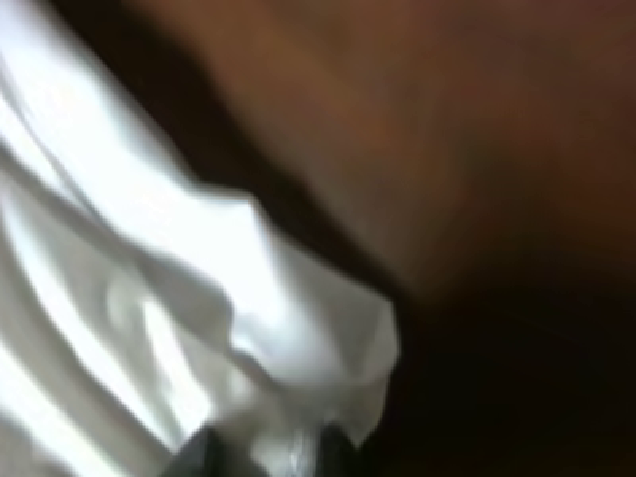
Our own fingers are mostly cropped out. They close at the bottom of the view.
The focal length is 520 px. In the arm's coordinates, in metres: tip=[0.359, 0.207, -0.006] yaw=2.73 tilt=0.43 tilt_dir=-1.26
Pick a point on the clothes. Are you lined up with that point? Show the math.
Clothes: pixel (3, 315)
Spot straight below the gripper: (273, 461)
Offset right in the image ≈ -0.066 m
Offset up in the image ≈ 0.024 m
Image right, in the arm's axes = (cos(yaw), sin(yaw)) = (cos(2.73), sin(2.73)) = (-0.916, 0.400)
Image up, in the arm's axes = (-sin(yaw), cos(yaw)) = (-0.400, -0.916)
Move = offset right · image right + offset up · image up = -0.066 · (-0.916, 0.400) + 0.024 · (-0.400, -0.916) = (0.051, -0.048) m
Target = tip + move = (0.359, 0.207) + (0.051, -0.048) = (0.410, 0.159) m
Length of the move = √(0.051² + (-0.048)²) = 0.070 m
Lined up (within 0.02 m)? 0.070 ≥ 0.02, so no
